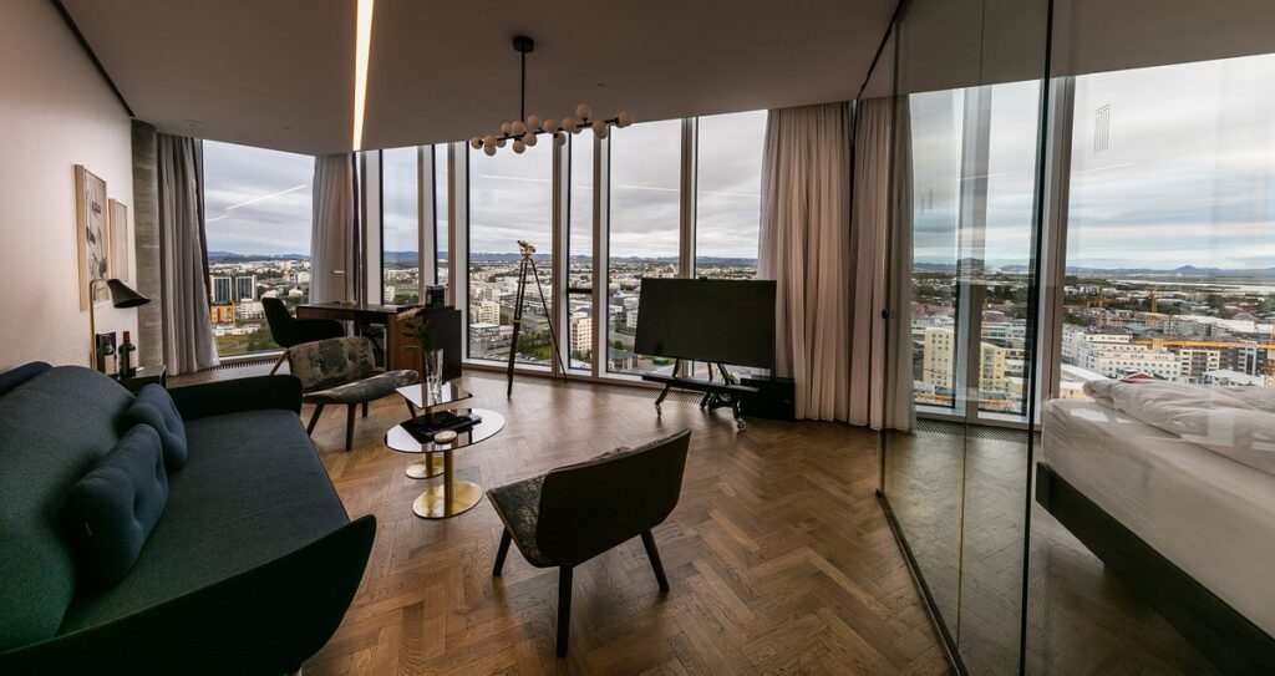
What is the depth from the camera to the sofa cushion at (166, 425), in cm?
214.8
